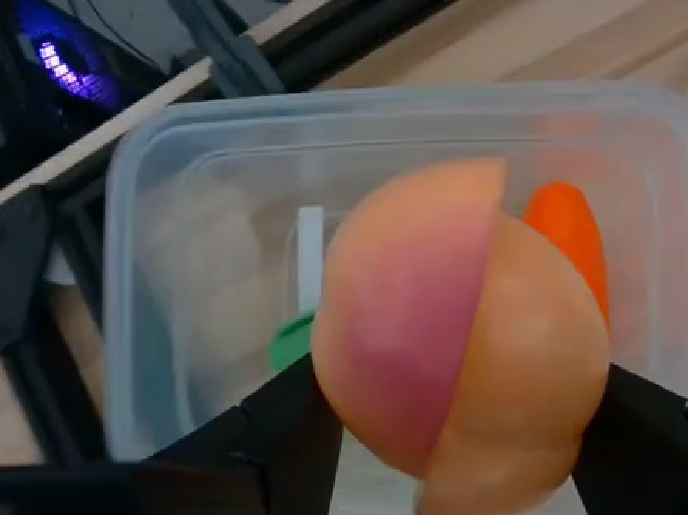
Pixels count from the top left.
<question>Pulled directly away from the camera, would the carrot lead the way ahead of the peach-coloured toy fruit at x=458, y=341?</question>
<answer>yes</answer>
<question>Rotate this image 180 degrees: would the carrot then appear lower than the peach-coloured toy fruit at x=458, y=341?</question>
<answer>yes</answer>
